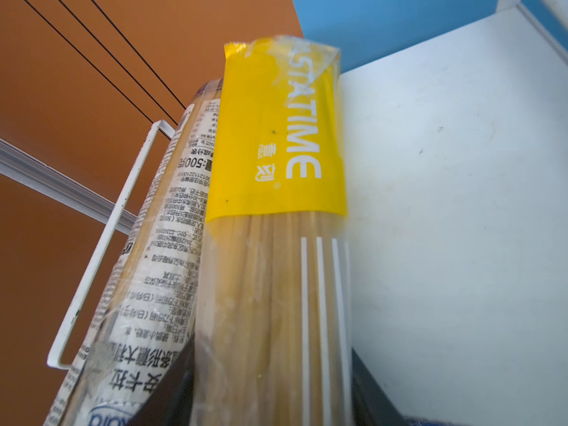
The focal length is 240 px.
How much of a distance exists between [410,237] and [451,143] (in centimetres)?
5.3

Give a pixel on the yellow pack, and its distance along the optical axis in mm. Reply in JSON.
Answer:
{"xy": [272, 128], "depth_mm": 103}

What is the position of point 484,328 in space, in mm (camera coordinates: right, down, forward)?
(71, 39, 91)

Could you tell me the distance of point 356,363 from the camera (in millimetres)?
78

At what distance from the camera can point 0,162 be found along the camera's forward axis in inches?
17.38

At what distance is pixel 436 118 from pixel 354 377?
13.2 cm

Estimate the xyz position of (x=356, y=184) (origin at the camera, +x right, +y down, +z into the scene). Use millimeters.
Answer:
(41, -15, 139)

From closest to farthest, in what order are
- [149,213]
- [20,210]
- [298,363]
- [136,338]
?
[298,363]
[136,338]
[149,213]
[20,210]

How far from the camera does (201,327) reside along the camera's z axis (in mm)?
76

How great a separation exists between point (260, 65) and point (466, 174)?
0.365 ft

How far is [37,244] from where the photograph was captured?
49.3cm

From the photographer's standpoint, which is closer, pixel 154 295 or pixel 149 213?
pixel 154 295

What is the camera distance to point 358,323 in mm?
107

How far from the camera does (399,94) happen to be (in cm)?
15.5

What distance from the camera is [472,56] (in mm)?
146

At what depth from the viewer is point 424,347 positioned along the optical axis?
0.095 meters

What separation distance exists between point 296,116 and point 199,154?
0.280 feet

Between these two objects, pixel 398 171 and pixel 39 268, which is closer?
pixel 398 171

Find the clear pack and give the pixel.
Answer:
(160, 228)
